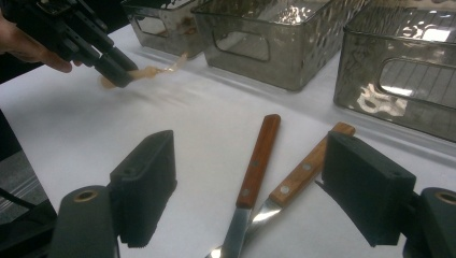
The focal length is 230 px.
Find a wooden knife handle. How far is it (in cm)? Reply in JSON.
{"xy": [254, 175], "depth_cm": 18.2}
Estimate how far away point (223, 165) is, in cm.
21.0
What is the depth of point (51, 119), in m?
0.32
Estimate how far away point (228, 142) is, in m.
0.23
